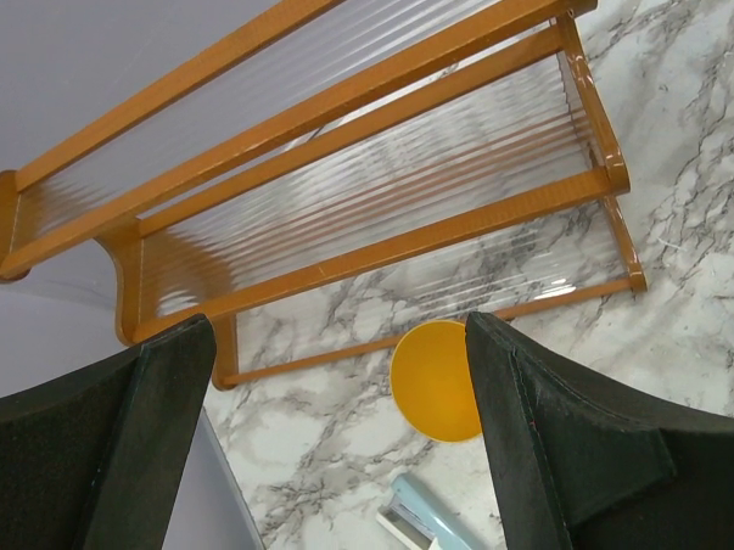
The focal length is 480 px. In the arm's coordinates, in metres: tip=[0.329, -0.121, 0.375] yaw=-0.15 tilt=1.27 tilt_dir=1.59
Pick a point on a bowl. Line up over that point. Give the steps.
Bowl: at (432, 388)
Going straight down, the gripper lands at: (538, 399)
Error right in the picture ≈ -0.060 m
Error up in the picture ≈ 0.004 m
Picture right, in the arm's axes = (cos(yaw), sin(yaw)) = (cos(-0.15), sin(-0.15)) = (0.989, -0.149)
Picture up, in the arm's axes = (-sin(yaw), cos(yaw)) = (0.149, 0.989)
Move = error right · picture right + error up · picture up = -0.060 · (0.989, -0.149) + 0.004 · (0.149, 0.989) = (-0.059, 0.013) m
New position = tip + move = (0.329, -0.121) + (-0.059, 0.013) = (0.270, -0.108) m
Distance to move = √((-0.059)² + 0.013²) = 0.060 m
Lined up to begin with (within 0.02 m)? 0.060 ≥ 0.02, so no
